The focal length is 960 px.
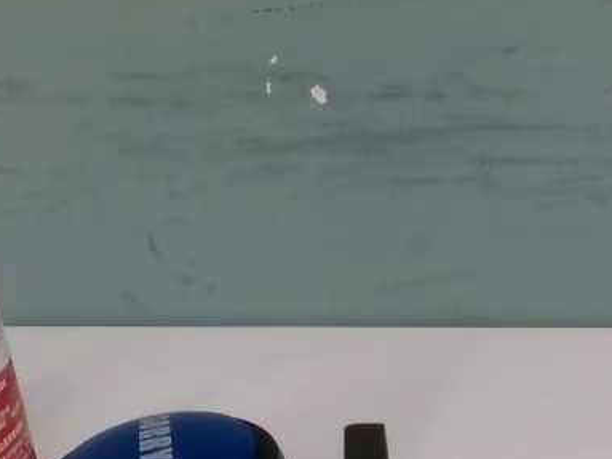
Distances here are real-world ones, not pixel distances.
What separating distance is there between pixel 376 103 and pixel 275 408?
0.160 m

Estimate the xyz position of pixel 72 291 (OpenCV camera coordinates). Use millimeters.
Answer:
(-136, 37, 570)

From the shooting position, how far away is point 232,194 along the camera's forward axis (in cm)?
52.1

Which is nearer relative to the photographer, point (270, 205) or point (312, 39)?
point (312, 39)

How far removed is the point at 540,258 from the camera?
0.479m

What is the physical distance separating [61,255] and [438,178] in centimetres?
22.6

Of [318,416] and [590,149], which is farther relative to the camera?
[590,149]

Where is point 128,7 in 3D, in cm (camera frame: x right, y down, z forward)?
(-9.0, -11.3, 51.0)

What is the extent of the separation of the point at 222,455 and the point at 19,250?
305 mm

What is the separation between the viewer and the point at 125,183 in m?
0.539

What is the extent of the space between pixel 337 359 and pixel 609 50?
192mm

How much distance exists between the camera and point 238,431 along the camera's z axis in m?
0.325

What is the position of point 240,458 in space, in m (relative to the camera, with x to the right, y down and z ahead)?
(-0.021, 0.073, 0.306)

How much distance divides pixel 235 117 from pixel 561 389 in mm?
216

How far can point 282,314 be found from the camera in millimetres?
532

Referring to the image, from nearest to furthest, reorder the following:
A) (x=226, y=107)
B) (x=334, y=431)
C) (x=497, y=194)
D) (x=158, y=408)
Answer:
(x=334, y=431)
(x=158, y=408)
(x=497, y=194)
(x=226, y=107)

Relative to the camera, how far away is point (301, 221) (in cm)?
51.3

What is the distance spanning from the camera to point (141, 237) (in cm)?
54.5

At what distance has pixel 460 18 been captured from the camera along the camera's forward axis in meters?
0.460

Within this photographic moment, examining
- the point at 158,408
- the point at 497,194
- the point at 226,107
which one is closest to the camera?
the point at 158,408

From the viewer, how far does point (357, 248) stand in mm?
508

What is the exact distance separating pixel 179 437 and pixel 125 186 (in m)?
0.246

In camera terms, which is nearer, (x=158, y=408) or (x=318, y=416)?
(x=318, y=416)
